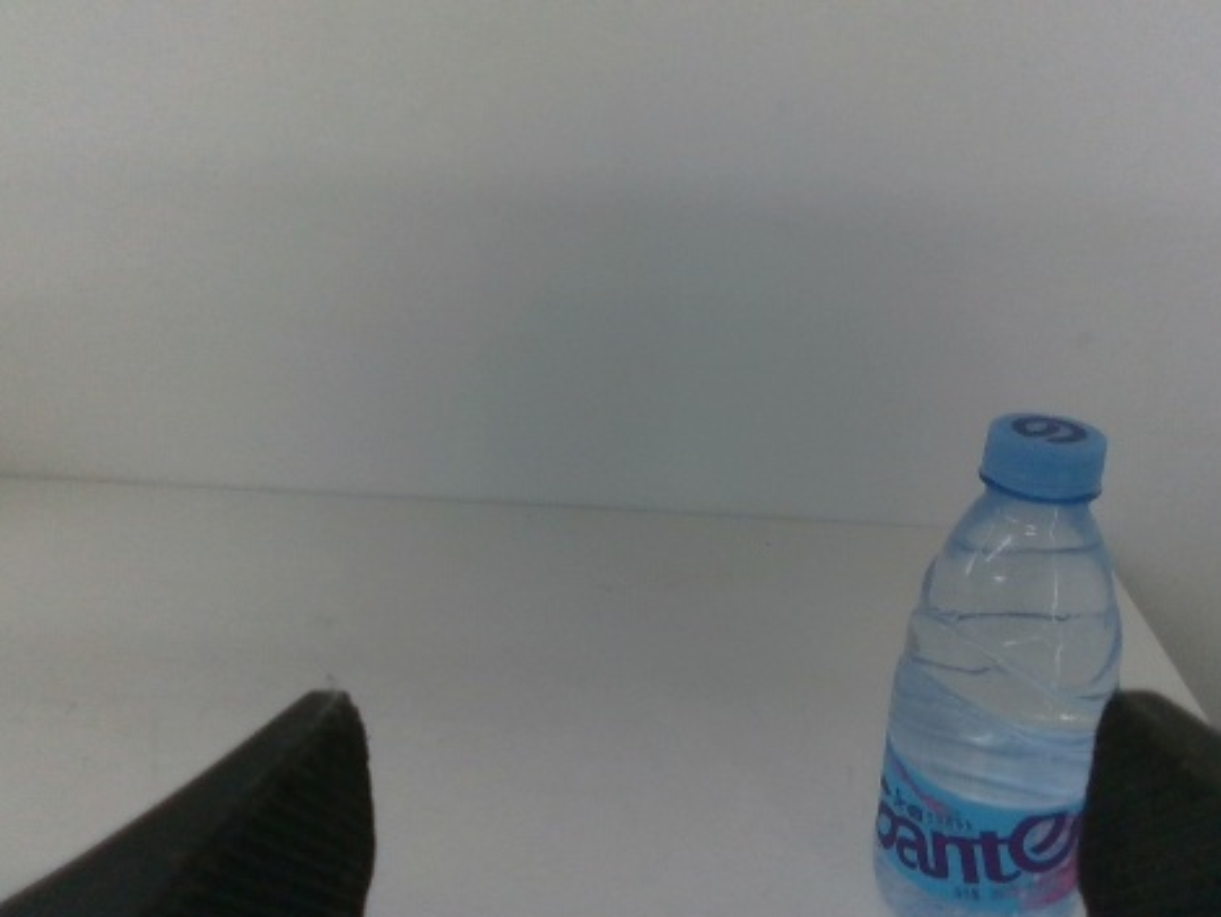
Input: Scanning upward from the bottom edge of the image, which of the blue cap at (1045, 450) or the bottle at (1006, 679) do you hit first?
Output: The bottle
Input: If a marble started at the blue cap at (1045, 450) and rolled straight toward the left edge of the photo, would it cross the photo's centre line?
Output: Yes
